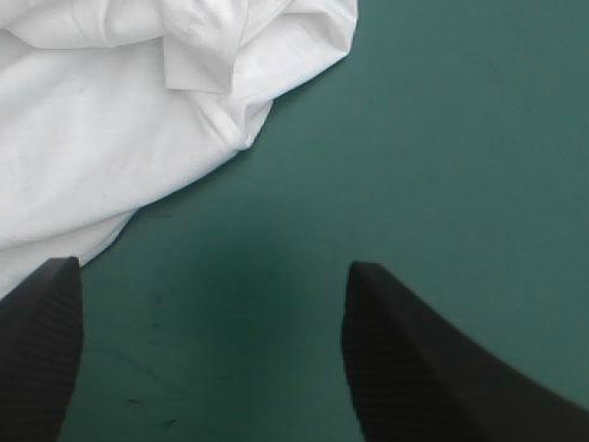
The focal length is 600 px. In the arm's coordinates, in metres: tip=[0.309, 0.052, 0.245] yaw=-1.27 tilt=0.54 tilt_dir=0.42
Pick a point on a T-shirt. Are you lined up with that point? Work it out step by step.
T-shirt: at (26, 124)
Going straight down, the gripper lands at: (231, 273)
Offset right in the image: about -0.102 m
Offset up in the image: about 0.070 m
Image right, in the arm's axes = (cos(yaw), sin(yaw)) = (cos(-1.27), sin(-1.27)) = (0.296, -0.955)
Image up, in the arm's axes = (-sin(yaw), cos(yaw)) = (0.955, 0.296)
Move = offset right * image right + offset up * image up = -0.102 * (0.296, -0.955) + 0.070 * (0.955, 0.296) = (0.037, 0.118) m
New position = tip + move = (0.309, 0.052) + (0.037, 0.118) = (0.346, 0.170) m
Distance to move = sqrt(0.037^2 + 0.118^2) = 0.124 m
Lined up (within 0.02 m)? 0.124 >= 0.02, so no
